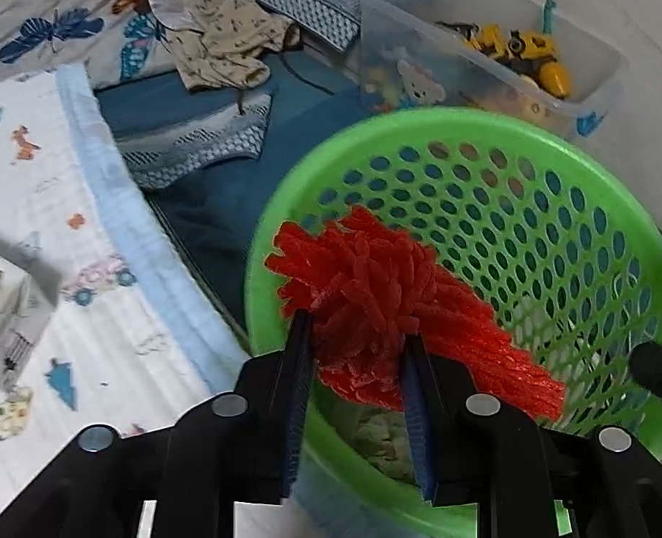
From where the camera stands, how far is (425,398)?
85mm

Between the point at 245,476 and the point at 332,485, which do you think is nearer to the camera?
the point at 245,476

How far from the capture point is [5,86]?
13.34 inches

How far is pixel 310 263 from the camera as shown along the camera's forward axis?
13.8 centimetres

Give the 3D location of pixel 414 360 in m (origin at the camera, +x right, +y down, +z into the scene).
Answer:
(0.019, 0.021, 0.100)

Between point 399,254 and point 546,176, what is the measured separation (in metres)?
0.222

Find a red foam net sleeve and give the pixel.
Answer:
(388, 290)

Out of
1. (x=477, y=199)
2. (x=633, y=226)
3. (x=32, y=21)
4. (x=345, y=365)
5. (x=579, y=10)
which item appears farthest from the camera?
(x=32, y=21)

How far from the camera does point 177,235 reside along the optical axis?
2.061 ft

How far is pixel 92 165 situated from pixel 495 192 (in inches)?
12.22

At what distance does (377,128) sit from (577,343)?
235 mm

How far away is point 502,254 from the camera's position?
36.9 cm

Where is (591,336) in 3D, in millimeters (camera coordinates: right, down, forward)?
(204, 59, 304)

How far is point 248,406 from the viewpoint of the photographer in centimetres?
7.9

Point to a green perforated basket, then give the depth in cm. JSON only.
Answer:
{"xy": [495, 125], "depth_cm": 28.4}

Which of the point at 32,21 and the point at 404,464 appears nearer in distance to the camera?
the point at 404,464

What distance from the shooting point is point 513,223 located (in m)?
0.340

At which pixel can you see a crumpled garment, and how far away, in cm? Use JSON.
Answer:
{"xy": [223, 39], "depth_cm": 82.8}

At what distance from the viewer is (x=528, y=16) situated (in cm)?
68.1

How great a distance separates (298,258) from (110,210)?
19.4 centimetres
